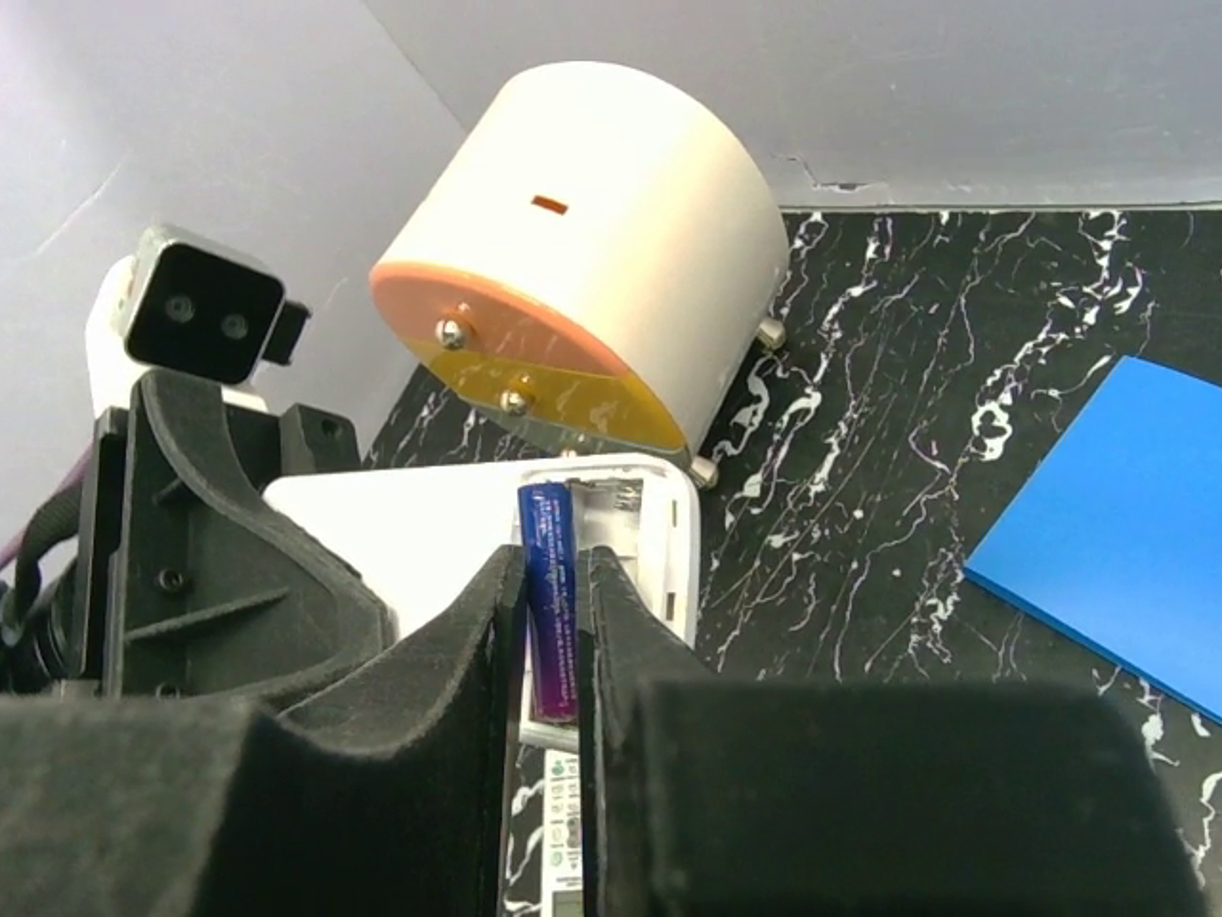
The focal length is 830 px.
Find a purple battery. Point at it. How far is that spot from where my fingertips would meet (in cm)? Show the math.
Where the fingertips would meet: at (549, 565), depth ≈ 14.9 cm
Purple battery: at (547, 583), depth ≈ 14.4 cm
Forward = object depth - fingertip depth = 14.4 - 14.9 = -0.5 cm
Right of the fingertips ≈ 0.0 cm
Down from the fingertips ≈ 0.3 cm
Straight-line distance = √(forward² + right² + down²) = √((-0.5)² + 0.0² + 0.3²) = 0.6 cm
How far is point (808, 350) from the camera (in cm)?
62.7
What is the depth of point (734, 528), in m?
0.58
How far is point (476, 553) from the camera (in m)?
0.17
